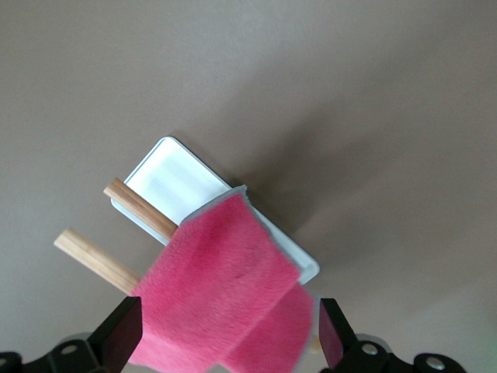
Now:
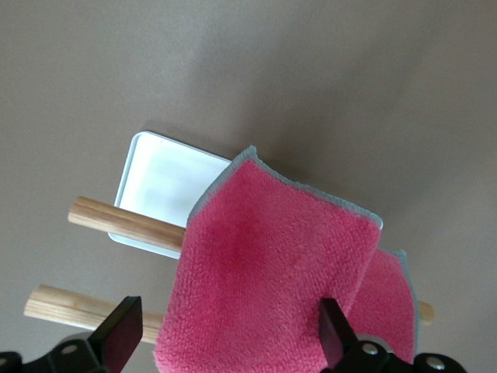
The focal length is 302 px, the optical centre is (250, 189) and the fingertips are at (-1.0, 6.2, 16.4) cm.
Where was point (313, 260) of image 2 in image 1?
[251, 280]
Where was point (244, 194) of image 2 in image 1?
[225, 217]
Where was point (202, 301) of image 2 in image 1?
[170, 278]
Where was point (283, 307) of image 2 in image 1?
[220, 302]
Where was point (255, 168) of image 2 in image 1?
[240, 201]
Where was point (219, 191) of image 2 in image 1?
[209, 210]
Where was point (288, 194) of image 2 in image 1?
[254, 229]
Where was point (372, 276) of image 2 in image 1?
[289, 303]
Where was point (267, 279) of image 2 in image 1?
[217, 280]
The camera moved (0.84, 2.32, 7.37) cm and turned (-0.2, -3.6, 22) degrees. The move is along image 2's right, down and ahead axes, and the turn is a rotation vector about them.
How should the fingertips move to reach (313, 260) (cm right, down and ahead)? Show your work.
Match in image 1: (251, 280)
Lens distortion: small
With the camera's turn undone = (251, 280) rotated by (0.2, 3.6, -22) degrees = (304, 269)
Parallax in x = 304 - 313 = -9 px, too small to triangulate
Depth by eye: about 15.2 cm
Right of the camera = (x - centre x) * depth / focal length = (313 - 250) * 15.2 / 302 = 3.2 cm
Down from the camera = (y - centre y) * depth / focal length = (260 - 189) * 15.2 / 302 = 3.6 cm
Offset = (right, down, depth) - fingertips = (3.2, 3.6, 15.2) - (-1.0, 6.2, 16.4) = (4.2, -2.6, -1.2) cm
Between the fingers? no
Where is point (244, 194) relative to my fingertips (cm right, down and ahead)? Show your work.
Match in image 1: (225, 217)
Lens distortion: small
With the camera's turn undone = (225, 217) rotated by (0.2, 3.6, -22) degrees = (256, 220)
Parallax in y = 220 - 194 = 26 px
Pixels from centre = 220 - 189 = 31 px
Depth = (focal length * move down - pixels from centre * move ahead) / parallax = (302 * 2.32 - 31 * 7.37) / 26 = (700.64 - 228.47) / 26 = 472.17 / 26 = 18.2 cm
Right of the camera = (x - centre x) * depth / focal length = (244 - 250) * 18.2 / 302 = -0.4 cm
Down from the camera = (y - centre y) * depth / focal length = (194 - 189) * 18.2 / 302 = 0.3 cm
Offset = (right, down, depth) - fingertips = (-0.4, 0.3, 18.2) - (-1.0, 6.2, 16.4) = (0.6, -5.9, 1.8) cm
Between the fingers? no
